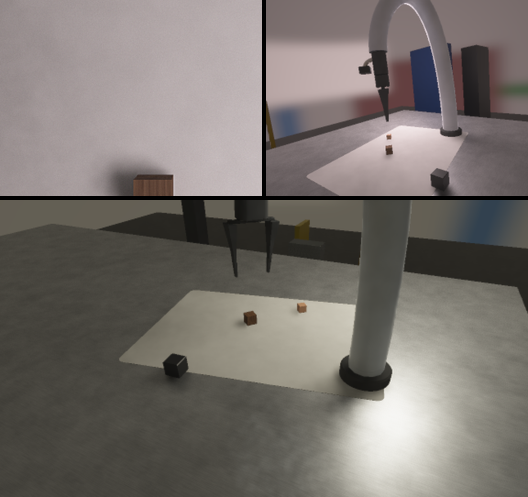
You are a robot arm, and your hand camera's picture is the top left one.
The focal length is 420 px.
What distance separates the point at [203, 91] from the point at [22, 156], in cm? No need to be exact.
about 13 cm
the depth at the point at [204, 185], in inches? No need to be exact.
about 11 in
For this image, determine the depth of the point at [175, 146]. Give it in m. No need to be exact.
about 0.27 m
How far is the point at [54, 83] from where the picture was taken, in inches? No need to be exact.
about 11 in
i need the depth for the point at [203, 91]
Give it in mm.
about 273 mm
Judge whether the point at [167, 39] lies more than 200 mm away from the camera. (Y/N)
Y
